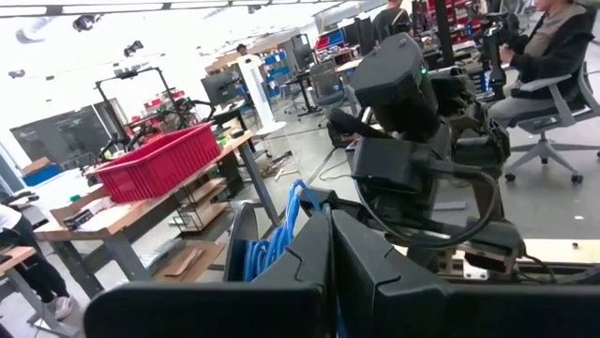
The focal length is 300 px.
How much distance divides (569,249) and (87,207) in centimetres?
195.4

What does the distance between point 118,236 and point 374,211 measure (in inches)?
60.19

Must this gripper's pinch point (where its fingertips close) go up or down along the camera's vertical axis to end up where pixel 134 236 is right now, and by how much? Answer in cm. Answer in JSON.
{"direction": "down", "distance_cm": 41.9}

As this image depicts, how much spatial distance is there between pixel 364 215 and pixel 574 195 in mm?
2439

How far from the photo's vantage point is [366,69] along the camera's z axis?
262mm

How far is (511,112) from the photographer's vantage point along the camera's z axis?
6.721ft

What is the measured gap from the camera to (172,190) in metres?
1.549

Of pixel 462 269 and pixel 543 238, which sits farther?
pixel 543 238

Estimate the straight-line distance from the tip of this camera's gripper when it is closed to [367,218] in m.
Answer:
0.163

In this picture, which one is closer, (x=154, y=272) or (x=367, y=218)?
(x=367, y=218)

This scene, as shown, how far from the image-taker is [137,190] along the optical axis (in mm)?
1517

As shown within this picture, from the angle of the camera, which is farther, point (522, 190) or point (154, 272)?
point (522, 190)

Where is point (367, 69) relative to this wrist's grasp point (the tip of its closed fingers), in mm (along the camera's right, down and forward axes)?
(47, -106, 152)

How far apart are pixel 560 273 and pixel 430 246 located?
684 mm

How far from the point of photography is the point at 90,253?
1780mm

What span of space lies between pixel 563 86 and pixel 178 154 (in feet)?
7.763

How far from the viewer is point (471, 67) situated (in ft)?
8.188

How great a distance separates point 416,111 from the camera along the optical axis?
0.817 ft

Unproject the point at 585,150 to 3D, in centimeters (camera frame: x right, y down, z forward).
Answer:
(221.3, -16.2, 234.3)

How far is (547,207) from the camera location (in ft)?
6.445

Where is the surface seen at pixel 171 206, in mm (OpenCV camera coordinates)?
(-1006, 266, 2328)

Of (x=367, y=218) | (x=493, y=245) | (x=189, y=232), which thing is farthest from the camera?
(x=189, y=232)

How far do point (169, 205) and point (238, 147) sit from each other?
2.289 feet

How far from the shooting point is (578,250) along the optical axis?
72.0 cm

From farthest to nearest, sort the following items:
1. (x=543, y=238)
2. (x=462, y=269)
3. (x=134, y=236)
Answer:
(x=134, y=236), (x=543, y=238), (x=462, y=269)

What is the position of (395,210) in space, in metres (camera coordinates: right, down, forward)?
(0.075, 0.032, 0.245)

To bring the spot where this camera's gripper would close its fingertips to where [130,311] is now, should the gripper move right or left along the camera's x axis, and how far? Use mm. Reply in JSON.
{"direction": "left", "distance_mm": 31}
